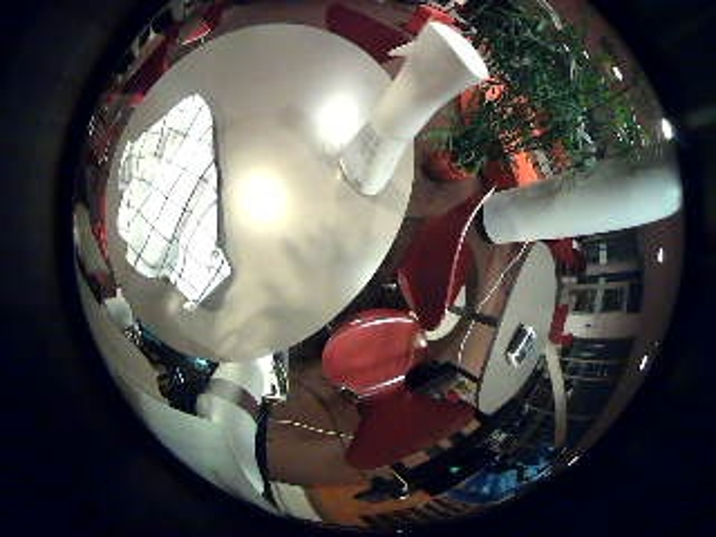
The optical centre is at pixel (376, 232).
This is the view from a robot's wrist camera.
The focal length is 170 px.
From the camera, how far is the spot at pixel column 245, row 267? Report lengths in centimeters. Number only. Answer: 22.1
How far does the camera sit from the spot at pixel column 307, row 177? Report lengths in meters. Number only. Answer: 0.282
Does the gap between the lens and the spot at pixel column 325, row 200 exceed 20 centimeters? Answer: Yes.
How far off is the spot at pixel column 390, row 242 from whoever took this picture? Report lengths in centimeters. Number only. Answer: 32.6
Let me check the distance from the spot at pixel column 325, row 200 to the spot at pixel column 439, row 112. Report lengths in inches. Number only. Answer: 81.3
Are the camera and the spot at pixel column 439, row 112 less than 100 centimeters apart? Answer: No.
